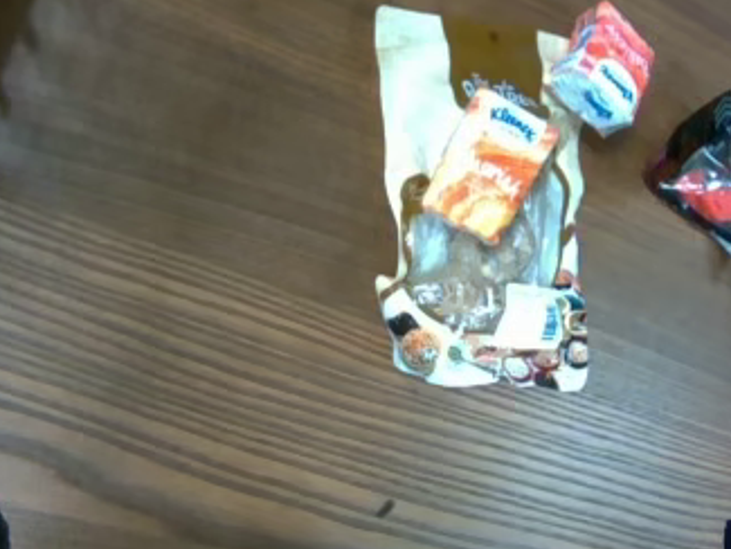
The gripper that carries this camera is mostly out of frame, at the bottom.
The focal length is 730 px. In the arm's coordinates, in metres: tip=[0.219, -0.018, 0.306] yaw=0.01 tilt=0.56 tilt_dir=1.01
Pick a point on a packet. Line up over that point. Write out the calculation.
Packet: at (484, 307)
Going straight down, the gripper lands at: (181, 350)
Gap right in the picture: about 0.172 m
Gap up in the picture: about 0.024 m
Picture right, in the arm's axes = (cos(yaw), sin(yaw)) = (cos(0.01), sin(0.01)) = (1.000, 0.010)
Picture up, in the arm's axes = (-sin(yaw), cos(yaw)) = (-0.010, 1.000)
Move = gap right * picture right + gap up * picture up = 0.172 * (1.000, 0.010) + 0.024 * (-0.010, 1.000) = (0.172, 0.026) m
Goal = tip + move = (0.219, -0.018) + (0.172, 0.026) = (0.391, 0.008) m
Distance to move = sqrt(0.172^2 + 0.026^2) = 0.174 m
Lined up before moving (within 0.02 m)? 0.174 >= 0.02, so no
